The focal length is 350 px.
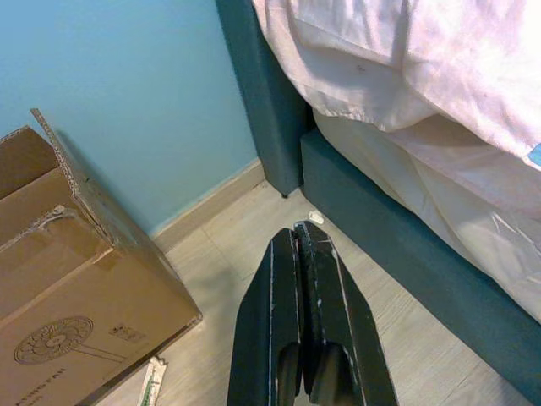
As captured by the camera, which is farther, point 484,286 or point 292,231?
point 484,286

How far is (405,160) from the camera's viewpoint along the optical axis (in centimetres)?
41.1

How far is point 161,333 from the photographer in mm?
625

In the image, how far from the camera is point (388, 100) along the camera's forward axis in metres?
0.346

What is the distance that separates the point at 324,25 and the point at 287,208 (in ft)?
1.645

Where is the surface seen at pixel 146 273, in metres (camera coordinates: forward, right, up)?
(0.468, -0.167, -0.094)

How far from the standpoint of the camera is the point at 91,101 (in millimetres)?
498

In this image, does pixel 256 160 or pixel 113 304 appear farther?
pixel 256 160

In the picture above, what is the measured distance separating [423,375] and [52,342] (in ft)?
1.854

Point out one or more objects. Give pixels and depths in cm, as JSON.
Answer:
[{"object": "floor", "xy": [398, 337], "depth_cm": 63.1}, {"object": "box", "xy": [59, 279], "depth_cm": 37.5}]

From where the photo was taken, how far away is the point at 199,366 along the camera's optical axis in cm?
66.0

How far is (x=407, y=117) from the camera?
321mm

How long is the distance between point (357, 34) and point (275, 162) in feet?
1.392

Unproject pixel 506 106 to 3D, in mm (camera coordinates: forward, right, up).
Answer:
(244, 164, 67)

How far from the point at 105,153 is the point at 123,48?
0.552 ft

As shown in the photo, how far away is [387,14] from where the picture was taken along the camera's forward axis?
12.18 inches

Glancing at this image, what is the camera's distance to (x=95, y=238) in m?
0.370

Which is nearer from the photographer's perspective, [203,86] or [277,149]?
[203,86]
